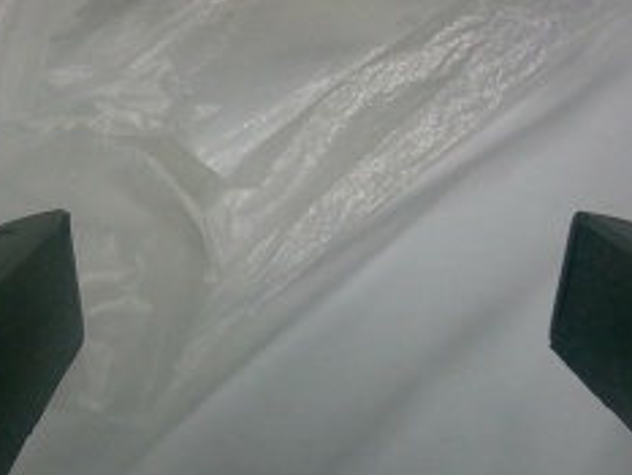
Along the camera's viewing axis, the surface at x=191, y=251 is 16.1 cm out.
Along the camera's viewing axis, the surface at x=503, y=441 is 12.7 cm out.
Along the camera's viewing axis, the surface at x=185, y=427 is 12.8 cm out.
Along the camera's viewing axis, the surface at x=302, y=215 is 17.1 cm out.
Along the camera's viewing axis, the surface at x=278, y=286 is 15.4 cm out.
